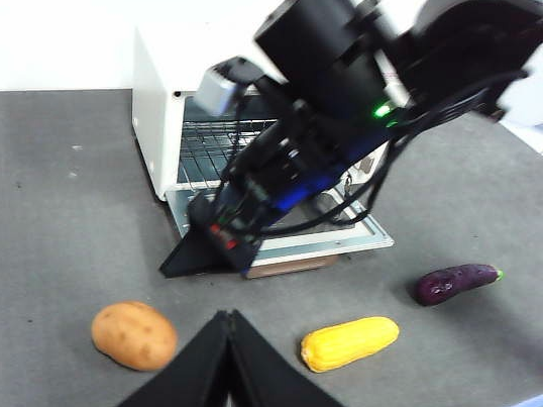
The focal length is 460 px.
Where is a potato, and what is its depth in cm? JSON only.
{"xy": [131, 332], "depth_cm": 46.1}
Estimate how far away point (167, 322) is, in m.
0.490
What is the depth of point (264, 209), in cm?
43.6
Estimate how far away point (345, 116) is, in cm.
35.3
